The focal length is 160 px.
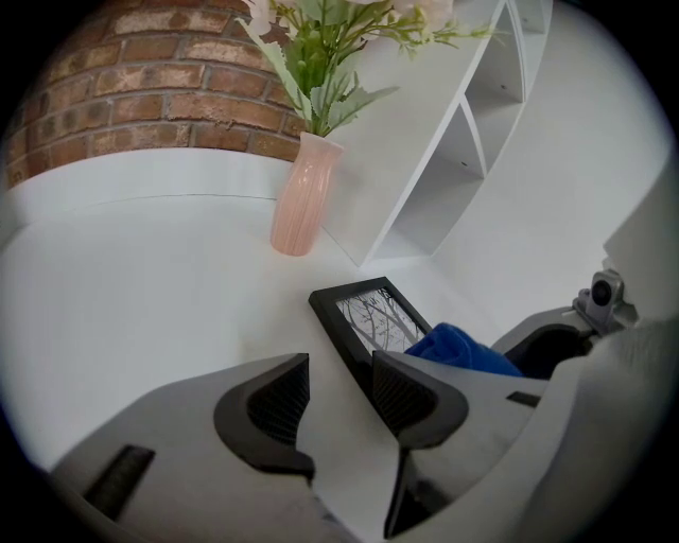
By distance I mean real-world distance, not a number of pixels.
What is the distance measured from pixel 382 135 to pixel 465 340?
23.5 cm

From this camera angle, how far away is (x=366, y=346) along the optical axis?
0.396 ft

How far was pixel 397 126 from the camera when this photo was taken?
148 millimetres

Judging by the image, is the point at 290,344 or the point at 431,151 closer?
the point at 290,344

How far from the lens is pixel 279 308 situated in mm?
127

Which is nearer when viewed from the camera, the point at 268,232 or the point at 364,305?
the point at 364,305

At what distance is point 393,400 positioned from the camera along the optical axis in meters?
0.067

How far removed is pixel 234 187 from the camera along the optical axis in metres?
0.242

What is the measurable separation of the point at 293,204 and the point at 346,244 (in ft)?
0.352

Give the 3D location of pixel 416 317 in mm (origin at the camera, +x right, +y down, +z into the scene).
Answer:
(88, 53, 168)

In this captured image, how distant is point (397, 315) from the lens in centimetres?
16.3

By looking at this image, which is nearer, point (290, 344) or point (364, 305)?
point (290, 344)

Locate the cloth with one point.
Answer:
(458, 349)

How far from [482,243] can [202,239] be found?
49.5 centimetres

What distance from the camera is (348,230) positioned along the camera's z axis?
0.758ft

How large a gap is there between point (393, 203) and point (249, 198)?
0.254 metres

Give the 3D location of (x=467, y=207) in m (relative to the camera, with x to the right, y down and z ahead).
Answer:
(0.298, -0.149, 0.300)

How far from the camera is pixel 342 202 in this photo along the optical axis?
234 millimetres
